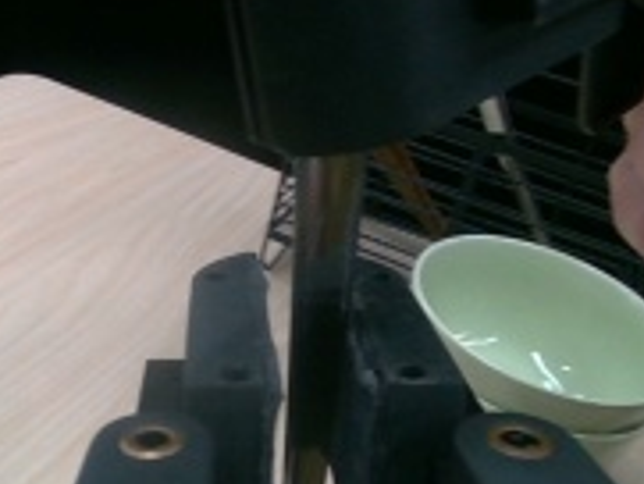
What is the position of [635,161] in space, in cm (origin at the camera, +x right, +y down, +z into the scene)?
(6.2, -1.6, 16.5)

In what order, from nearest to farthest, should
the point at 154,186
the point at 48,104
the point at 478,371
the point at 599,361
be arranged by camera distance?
the point at 478,371, the point at 599,361, the point at 154,186, the point at 48,104

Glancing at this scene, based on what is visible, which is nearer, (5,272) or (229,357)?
(229,357)

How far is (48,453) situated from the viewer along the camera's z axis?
12.36 inches

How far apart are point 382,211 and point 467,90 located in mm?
462

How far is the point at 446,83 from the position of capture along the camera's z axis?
2.80 inches

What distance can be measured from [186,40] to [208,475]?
1.324 meters

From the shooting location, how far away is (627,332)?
15.31 inches

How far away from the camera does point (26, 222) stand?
0.462m

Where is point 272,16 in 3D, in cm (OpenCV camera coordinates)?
(-0.4, -1.9, 6.5)

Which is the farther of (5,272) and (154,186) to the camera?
(154,186)

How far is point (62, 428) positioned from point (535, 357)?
0.238 metres

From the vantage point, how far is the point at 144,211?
0.513 metres

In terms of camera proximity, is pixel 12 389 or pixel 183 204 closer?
pixel 12 389

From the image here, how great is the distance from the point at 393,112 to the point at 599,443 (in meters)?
0.292

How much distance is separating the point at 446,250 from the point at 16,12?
51.29 inches

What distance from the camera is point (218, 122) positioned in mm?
1358

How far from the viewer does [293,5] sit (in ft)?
0.211

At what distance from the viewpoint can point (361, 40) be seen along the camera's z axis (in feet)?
0.214

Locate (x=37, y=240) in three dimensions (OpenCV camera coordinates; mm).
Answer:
(-172, -1, 447)

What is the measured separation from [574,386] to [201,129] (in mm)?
1069

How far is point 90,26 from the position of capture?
1.380m

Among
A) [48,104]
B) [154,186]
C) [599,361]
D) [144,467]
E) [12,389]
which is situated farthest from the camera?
[48,104]
